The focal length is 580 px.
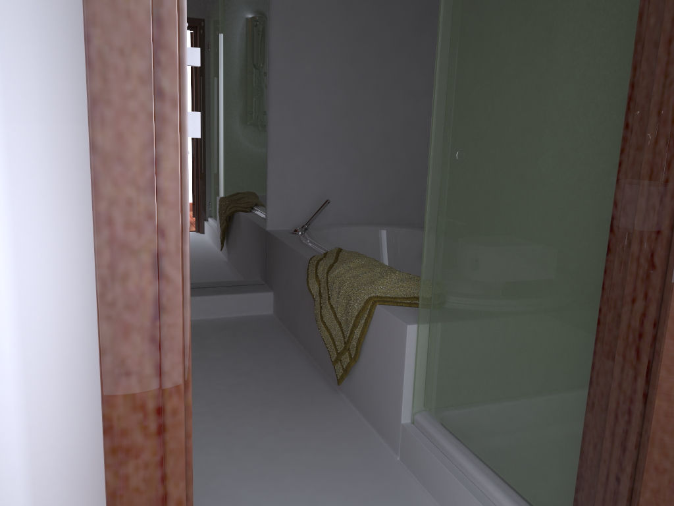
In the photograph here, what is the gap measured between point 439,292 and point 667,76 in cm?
97

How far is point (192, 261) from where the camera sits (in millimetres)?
3266

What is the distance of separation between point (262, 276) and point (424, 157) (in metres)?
1.26

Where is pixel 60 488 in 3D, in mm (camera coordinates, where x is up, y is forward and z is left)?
(-255, 634, 300)

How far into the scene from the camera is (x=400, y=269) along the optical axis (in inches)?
135

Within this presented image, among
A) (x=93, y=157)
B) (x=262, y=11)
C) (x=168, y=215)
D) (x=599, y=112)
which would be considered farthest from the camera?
(x=262, y=11)

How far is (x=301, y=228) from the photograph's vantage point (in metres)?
3.31

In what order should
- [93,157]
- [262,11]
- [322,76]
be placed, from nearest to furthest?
[93,157] < [262,11] < [322,76]

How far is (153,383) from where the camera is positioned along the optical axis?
1.94ft

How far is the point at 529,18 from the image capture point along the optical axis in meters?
1.31

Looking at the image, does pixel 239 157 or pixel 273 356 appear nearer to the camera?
pixel 273 356

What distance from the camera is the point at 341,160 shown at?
11.4 feet

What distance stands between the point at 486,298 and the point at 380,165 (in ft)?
7.14

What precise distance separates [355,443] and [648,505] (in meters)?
1.18

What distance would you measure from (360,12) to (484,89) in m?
2.11

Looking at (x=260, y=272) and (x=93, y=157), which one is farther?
(x=260, y=272)

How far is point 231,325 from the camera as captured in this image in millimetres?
3090

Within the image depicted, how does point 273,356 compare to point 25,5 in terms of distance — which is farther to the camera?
point 273,356

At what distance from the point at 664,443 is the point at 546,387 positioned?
44 centimetres

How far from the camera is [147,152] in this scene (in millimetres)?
546

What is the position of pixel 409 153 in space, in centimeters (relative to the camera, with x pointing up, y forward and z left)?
(62, 363, -45)

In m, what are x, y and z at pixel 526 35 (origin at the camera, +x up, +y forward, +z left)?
(0.49, 1.32, -0.43)

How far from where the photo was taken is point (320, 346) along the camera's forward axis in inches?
101
